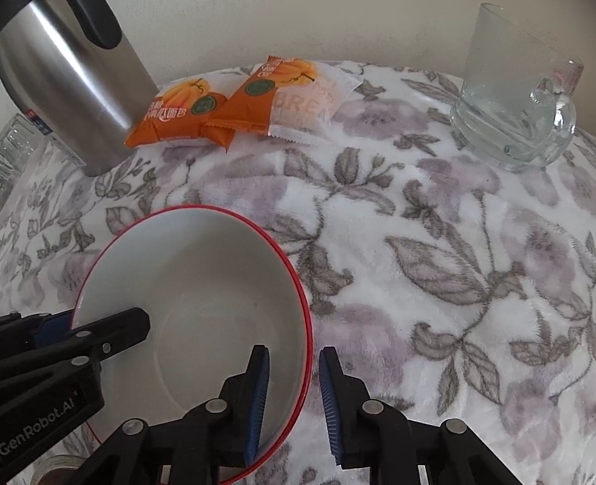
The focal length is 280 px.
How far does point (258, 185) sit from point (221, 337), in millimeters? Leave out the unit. 95
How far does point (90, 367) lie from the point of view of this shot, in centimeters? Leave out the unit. 6.2
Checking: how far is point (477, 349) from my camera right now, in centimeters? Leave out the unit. 12.0
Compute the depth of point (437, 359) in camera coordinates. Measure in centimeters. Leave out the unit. 12.4
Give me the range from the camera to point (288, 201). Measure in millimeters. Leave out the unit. 168
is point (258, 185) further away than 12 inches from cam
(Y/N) N
